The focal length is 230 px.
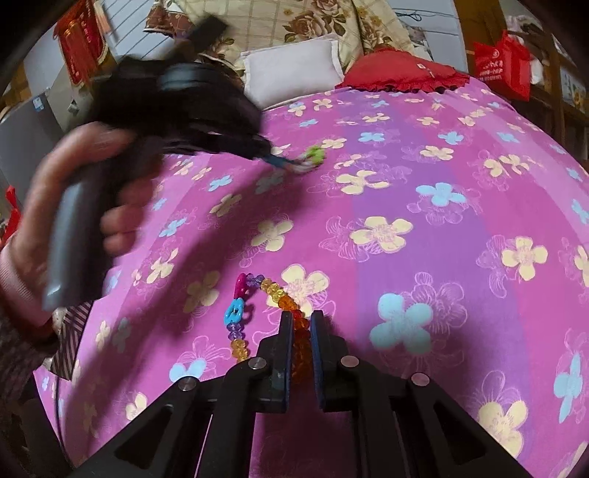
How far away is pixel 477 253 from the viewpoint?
0.118m

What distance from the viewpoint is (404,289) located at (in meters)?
0.124

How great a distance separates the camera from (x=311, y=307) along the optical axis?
13.7cm

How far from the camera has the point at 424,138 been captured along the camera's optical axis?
0.226 meters

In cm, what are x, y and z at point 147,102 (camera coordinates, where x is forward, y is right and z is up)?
(6.9, -7.0, 7.5)

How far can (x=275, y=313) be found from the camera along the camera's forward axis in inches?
5.58

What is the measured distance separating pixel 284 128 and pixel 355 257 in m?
0.341

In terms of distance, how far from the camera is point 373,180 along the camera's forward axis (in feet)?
0.645

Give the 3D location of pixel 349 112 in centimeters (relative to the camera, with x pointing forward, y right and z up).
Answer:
(35.2, 9.9, 28.0)

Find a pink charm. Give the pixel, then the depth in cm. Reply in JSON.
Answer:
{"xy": [241, 285], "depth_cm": 15.7}

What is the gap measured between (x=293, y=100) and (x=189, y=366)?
33.33 inches

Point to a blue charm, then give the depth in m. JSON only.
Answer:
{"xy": [235, 311], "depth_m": 0.145}

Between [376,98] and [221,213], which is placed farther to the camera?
[376,98]

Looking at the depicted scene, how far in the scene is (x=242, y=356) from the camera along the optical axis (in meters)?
0.126

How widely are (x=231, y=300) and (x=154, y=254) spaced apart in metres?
0.155

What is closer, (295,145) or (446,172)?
(446,172)

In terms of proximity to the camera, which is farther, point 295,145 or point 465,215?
point 295,145

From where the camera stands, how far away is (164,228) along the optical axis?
0.274 metres

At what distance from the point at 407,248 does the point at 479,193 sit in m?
0.102
